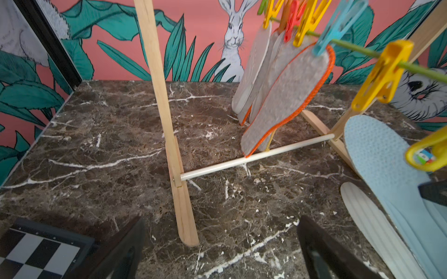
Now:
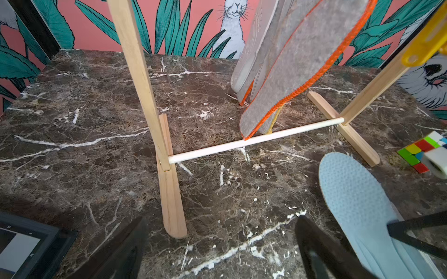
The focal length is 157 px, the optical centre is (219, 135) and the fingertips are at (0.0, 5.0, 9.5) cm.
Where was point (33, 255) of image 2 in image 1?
[75, 261]
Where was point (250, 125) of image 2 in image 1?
[249, 145]
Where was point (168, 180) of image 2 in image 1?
[181, 195]
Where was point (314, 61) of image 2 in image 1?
[296, 99]
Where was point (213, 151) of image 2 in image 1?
[218, 168]
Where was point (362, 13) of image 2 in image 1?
[325, 69]
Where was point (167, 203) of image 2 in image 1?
[180, 215]
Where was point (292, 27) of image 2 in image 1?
[280, 69]
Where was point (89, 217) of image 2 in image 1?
[115, 229]
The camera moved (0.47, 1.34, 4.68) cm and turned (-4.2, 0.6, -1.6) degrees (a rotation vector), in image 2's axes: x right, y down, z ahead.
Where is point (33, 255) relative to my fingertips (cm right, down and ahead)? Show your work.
Match in image 1: (75, 261)
Lens distortion: small
With the camera's turn undone = (75, 261) rotated by (4.2, -0.6, 1.6) degrees = (76, 240)
Disparity in x = 76 - 33 = 43 px
Pixels from centre = 76 - 219 = -143 px
Depth = (focal length · move right - pixels from centre · move ahead) / disparity = (157 · 0.47 - (-143) · 4.68) / 43 = (73.79 - (-669.24)) / 43 = 743.03 / 43 = 17.3 cm
Right of the camera ≈ -20.6 cm
Down from the camera ≈ 12.5 cm
Offset = (right, down, depth) - fingertips = (-20.6, 12.5, 17.3) - (0.0, 5.0, 9.5) = (-20.6, 7.5, 7.8) cm
If I closed now, would that point be between the fingertips? no
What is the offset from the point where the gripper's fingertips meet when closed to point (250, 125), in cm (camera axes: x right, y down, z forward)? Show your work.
Match in image 1: (249, 145)
Lens distortion: small
With the camera's turn undone = (249, 145) rotated by (4.2, -0.6, 1.6) degrees = (247, 134)
Disparity in y = 134 - 125 = 9 px, too small to triangulate
Depth by eye ≈ 28.7 cm
Right of the camera ≈ 5.6 cm
Down from the camera ≈ -1.6 cm
Offset = (right, down, depth) - fingertips = (5.6, -1.6, 28.7) - (0.0, 5.0, 9.5) = (5.6, -6.6, 19.2) cm
If I closed now, would that point be between the fingertips? no
